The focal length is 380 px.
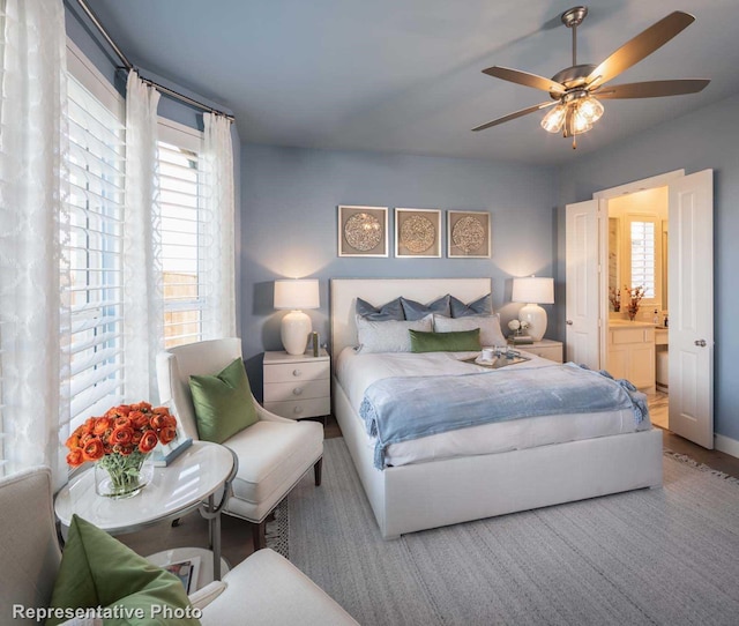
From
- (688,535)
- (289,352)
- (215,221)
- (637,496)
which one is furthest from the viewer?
(289,352)

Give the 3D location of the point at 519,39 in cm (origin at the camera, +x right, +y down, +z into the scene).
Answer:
(88, -161, 222)

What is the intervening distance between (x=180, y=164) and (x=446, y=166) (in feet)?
9.11

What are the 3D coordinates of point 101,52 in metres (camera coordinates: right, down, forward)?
(-1.44, -1.40, 2.02)

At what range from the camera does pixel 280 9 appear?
197 cm

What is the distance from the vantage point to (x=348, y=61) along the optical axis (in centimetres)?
243

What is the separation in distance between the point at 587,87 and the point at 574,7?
41 centimetres

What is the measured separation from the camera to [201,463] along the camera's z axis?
5.14 feet

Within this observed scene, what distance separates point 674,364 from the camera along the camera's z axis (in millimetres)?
3352

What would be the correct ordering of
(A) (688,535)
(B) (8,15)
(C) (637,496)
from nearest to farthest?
(B) (8,15) < (A) (688,535) < (C) (637,496)

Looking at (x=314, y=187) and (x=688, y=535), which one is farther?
(x=314, y=187)

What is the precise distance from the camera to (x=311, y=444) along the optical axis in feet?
7.56

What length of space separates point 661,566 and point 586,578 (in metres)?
0.39

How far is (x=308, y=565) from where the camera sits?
1.84 m

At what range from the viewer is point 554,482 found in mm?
2205

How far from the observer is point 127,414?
4.46 ft

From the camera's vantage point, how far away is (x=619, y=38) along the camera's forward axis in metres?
2.21

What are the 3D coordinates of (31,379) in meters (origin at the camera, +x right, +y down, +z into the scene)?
(-1.15, 0.23, 1.28)

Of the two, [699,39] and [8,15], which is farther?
[699,39]

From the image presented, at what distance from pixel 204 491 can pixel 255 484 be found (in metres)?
0.48

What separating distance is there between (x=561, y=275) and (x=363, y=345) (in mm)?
2697

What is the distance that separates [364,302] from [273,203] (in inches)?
54.3
